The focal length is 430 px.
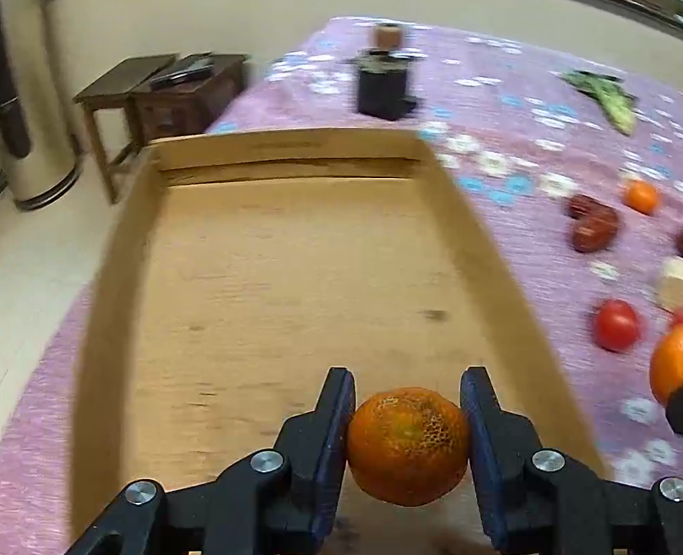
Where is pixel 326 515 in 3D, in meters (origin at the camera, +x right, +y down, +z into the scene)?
(-0.005, 0.049, 0.079)

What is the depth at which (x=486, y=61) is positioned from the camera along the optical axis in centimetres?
54.7

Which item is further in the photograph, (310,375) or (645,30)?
(645,30)

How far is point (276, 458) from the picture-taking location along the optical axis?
3.31 inches

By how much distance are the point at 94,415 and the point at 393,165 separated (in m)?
0.26

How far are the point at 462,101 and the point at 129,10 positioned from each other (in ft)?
5.03

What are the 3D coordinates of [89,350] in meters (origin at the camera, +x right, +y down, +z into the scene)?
(-0.113, 0.032, 0.166)

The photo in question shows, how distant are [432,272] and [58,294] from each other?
140.7cm

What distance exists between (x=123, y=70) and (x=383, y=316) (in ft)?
5.13

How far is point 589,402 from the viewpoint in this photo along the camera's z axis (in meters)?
0.19

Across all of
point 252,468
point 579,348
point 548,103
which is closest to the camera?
point 252,468

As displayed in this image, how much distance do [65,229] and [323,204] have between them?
5.192ft

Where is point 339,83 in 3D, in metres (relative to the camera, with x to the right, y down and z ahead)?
(-0.008, -0.217, 0.449)

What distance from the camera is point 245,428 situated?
0.596 ft

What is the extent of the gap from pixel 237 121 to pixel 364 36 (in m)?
0.33

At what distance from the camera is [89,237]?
55.18 inches

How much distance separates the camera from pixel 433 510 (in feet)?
0.52

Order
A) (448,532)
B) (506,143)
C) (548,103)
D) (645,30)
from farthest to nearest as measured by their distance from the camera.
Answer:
(645,30) > (548,103) > (506,143) > (448,532)

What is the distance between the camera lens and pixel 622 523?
5.8 centimetres

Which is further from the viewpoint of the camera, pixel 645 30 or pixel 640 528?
pixel 645 30

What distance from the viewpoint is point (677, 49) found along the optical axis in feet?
3.18

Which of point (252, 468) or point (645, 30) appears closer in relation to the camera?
point (252, 468)

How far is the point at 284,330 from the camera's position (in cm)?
21.9
